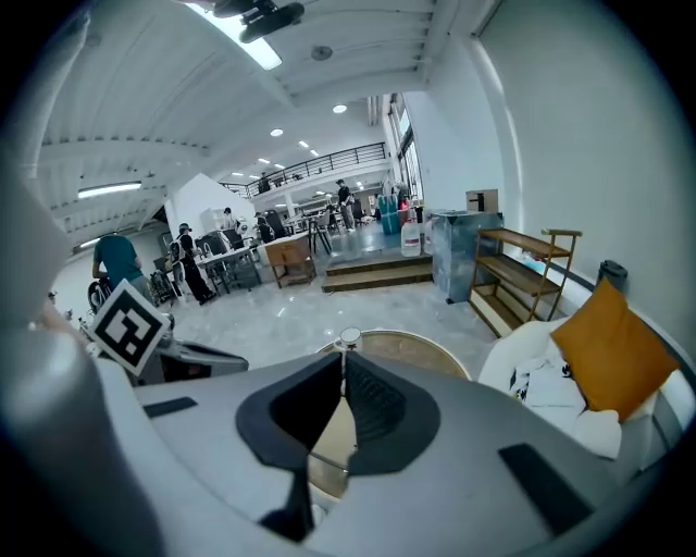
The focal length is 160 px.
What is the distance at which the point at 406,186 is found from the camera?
4.710 metres

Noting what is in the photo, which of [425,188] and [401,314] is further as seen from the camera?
[425,188]

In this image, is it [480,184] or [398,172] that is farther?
[398,172]

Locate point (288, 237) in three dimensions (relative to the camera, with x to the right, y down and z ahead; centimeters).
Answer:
(-94.0, -59.4, 253.3)

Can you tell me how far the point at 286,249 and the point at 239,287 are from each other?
1.701m

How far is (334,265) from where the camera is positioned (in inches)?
97.86

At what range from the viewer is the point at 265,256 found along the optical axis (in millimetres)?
3098

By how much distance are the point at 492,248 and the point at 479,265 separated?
188 millimetres

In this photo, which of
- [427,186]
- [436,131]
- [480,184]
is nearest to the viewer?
[480,184]

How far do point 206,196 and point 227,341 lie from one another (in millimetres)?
4941

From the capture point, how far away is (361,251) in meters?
2.695

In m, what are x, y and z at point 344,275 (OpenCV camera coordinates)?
(-0.041, 0.017, 2.297)

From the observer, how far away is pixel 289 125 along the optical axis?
13.142 ft

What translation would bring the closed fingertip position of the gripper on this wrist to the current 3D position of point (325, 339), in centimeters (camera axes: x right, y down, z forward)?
(-17.4, 49.9, 121.8)

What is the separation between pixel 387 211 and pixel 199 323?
4.036 m

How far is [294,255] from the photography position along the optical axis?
2.335 metres

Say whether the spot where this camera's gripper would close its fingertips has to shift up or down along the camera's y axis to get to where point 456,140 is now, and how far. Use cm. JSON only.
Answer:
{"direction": "up", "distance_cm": 158.8}

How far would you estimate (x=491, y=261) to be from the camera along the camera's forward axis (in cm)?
102.3

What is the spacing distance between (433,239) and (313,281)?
5.996ft

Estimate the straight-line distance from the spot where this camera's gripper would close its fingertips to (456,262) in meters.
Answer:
1.467

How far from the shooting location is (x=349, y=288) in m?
2.057

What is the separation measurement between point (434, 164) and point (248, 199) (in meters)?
6.316

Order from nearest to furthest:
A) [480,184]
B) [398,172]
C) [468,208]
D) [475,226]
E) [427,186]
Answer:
1. [475,226]
2. [480,184]
3. [468,208]
4. [427,186]
5. [398,172]

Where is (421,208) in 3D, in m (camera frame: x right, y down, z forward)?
(1.138, -1.016, 2.296)

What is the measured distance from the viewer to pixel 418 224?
2.135m

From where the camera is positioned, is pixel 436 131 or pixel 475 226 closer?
pixel 475 226

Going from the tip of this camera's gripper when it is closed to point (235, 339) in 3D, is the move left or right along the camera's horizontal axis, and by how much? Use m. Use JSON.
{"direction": "left", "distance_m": 1.196}
